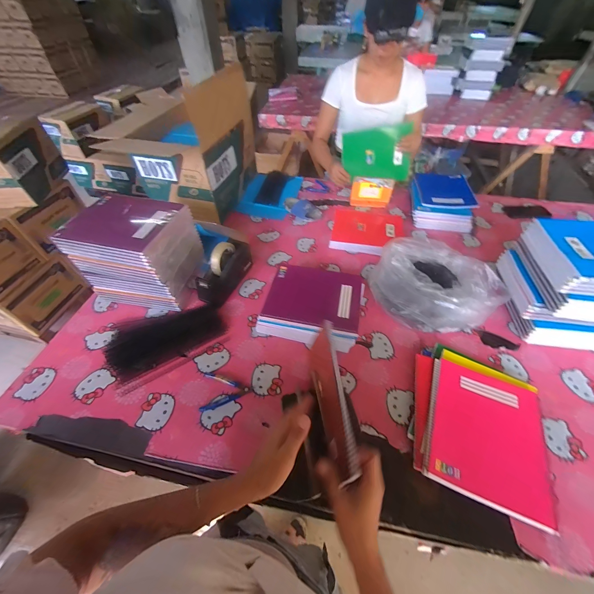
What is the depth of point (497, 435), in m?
0.52
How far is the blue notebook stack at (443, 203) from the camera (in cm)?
107.6
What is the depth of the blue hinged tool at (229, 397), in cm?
61.2
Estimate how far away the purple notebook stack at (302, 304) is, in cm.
74.3
